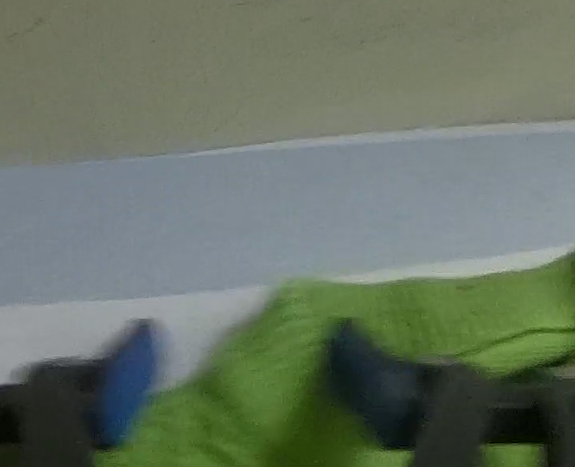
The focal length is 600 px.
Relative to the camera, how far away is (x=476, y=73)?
20.9 centimetres

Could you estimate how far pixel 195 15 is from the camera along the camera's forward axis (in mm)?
161

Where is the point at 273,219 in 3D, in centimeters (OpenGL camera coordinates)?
(-0.5, 0.5, -20.0)

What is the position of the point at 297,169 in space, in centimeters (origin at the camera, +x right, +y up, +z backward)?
(0.3, 2.3, -21.3)

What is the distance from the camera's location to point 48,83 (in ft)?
0.538

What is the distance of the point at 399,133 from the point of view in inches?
8.93

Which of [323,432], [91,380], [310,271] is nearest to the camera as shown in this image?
[91,380]

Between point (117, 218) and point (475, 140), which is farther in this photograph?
point (475, 140)

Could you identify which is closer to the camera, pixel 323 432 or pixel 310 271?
pixel 323 432

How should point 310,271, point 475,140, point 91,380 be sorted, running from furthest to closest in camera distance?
point 475,140 > point 310,271 > point 91,380

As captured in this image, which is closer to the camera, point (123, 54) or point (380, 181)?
point (123, 54)

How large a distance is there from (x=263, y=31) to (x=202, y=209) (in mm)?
61

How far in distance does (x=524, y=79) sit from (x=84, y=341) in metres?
0.183

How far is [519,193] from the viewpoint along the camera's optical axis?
22.2cm

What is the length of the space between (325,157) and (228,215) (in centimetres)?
4.5

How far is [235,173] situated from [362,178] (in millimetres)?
46

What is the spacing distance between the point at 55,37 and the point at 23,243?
0.220 ft

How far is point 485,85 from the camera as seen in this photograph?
0.216 m

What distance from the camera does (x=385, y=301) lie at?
0.164 m

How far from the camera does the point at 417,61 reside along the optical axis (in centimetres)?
19.8

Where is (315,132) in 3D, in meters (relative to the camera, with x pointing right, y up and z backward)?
(0.010, 0.036, -0.214)

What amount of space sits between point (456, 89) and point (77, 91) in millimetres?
133

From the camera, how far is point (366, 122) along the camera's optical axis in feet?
0.710
